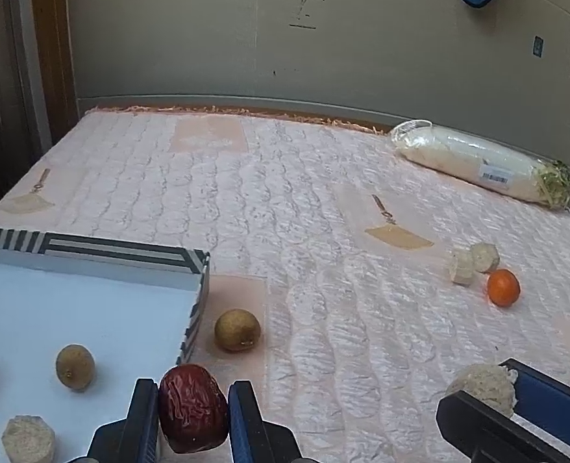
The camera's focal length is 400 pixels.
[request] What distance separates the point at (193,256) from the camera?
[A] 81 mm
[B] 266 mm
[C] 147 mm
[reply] [B] 266 mm
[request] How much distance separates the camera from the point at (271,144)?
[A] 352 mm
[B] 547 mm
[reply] [B] 547 mm
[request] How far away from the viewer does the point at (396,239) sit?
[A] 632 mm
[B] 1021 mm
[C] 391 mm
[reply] [C] 391 mm
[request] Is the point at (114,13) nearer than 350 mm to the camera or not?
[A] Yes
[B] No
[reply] [B] No
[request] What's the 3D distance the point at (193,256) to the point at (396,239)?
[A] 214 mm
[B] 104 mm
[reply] [A] 214 mm
